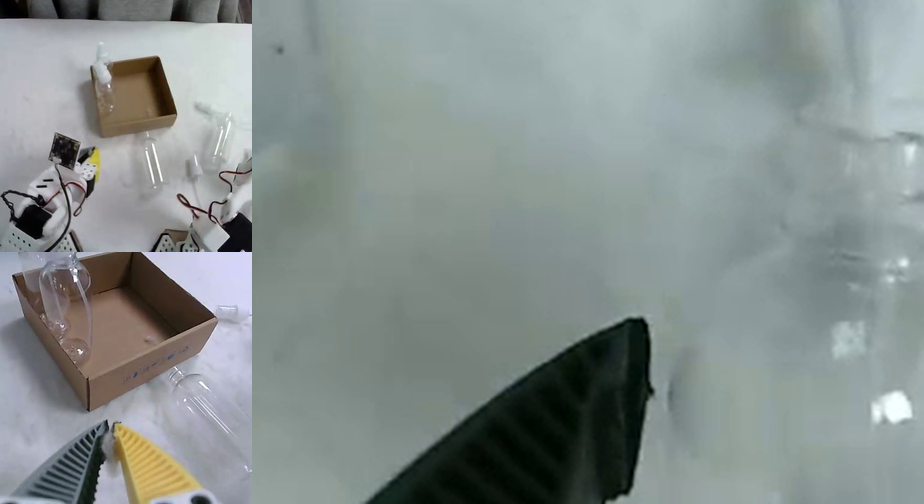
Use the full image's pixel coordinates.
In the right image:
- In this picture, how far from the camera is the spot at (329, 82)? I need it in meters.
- 0.140 meters
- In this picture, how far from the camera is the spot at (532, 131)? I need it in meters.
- 0.138 meters
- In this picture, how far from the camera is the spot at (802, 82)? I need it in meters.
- 0.133 meters
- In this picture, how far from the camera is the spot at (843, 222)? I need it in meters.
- 0.137 meters
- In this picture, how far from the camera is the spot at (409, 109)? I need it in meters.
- 0.140 meters
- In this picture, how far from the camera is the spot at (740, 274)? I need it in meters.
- 0.141 meters
